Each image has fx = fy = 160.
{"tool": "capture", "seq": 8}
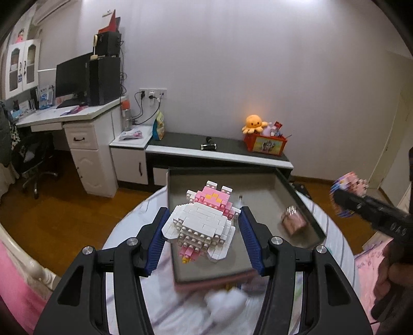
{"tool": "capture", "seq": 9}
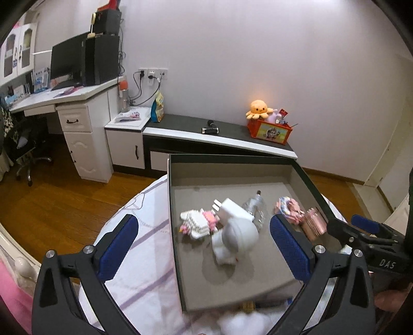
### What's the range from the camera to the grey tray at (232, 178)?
Approximately 0.316 metres

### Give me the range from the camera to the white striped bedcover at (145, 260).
Approximately 0.177 metres

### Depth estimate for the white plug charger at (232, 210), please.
Approximately 0.215 metres

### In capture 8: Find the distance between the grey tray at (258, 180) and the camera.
Approximately 0.399 metres

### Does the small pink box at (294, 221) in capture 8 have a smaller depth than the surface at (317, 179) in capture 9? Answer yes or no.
Yes

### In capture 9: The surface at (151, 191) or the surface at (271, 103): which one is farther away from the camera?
The surface at (271, 103)

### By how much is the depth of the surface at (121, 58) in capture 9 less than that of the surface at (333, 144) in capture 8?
0.482 metres

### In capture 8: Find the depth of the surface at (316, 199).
Approximately 1.474 metres

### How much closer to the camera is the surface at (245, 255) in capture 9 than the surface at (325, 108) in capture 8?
0.996 metres

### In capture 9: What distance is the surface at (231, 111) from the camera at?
Approximately 1.270 metres

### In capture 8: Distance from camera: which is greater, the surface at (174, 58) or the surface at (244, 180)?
The surface at (174, 58)

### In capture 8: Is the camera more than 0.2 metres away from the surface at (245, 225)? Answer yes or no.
No

